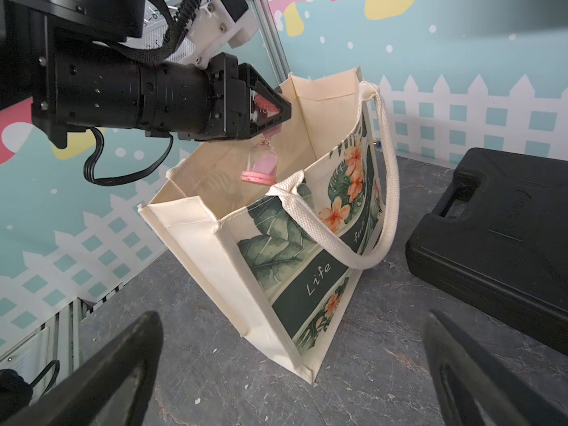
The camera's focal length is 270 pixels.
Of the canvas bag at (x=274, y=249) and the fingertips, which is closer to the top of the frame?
The canvas bag at (x=274, y=249)
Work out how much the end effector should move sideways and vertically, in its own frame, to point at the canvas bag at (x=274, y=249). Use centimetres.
2.0 centimeters to the left; 7.9 centimeters down
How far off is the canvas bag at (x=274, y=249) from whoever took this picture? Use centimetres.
25.1 centimeters
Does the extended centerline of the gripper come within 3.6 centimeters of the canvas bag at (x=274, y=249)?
No
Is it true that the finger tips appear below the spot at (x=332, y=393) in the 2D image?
No
